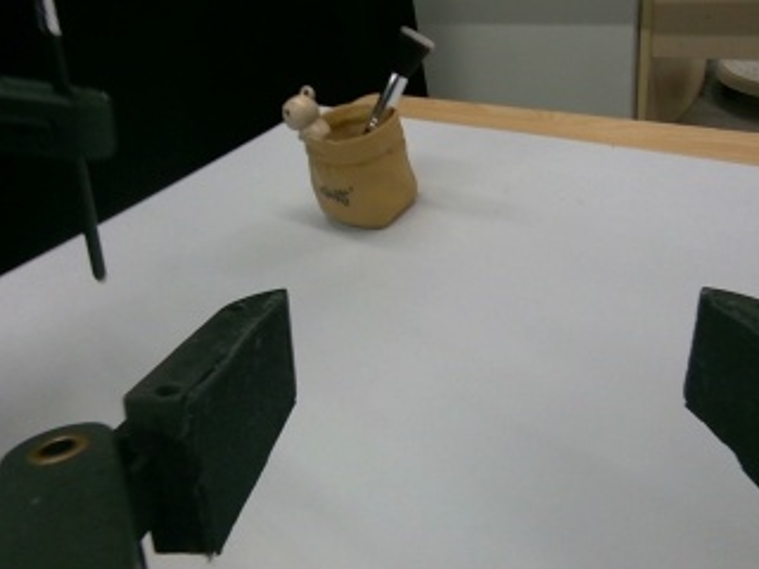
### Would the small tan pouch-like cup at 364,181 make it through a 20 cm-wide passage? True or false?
true

